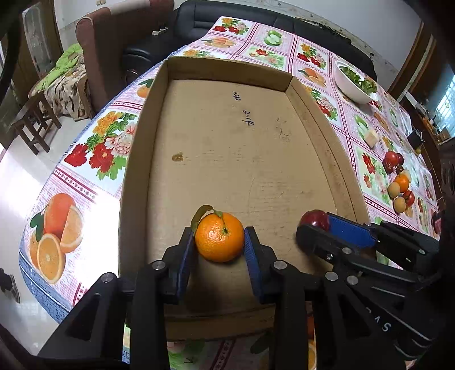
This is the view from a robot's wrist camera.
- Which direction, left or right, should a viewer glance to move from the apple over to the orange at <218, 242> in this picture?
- left
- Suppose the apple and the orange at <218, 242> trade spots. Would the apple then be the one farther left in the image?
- yes
